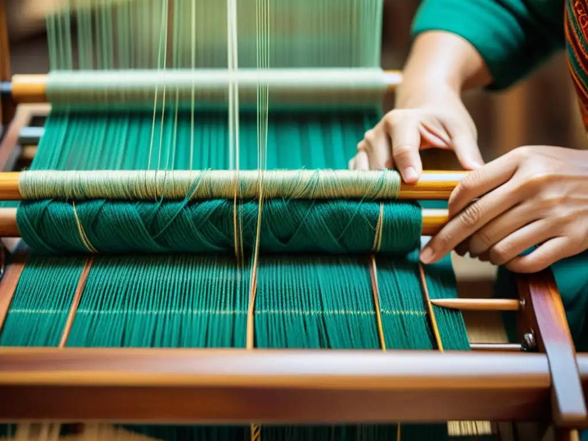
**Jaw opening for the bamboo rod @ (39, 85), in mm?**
Approximately 25 mm.

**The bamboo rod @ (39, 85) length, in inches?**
Approximately 16 in.

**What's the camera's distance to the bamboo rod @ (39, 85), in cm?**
Approximately 84 cm.

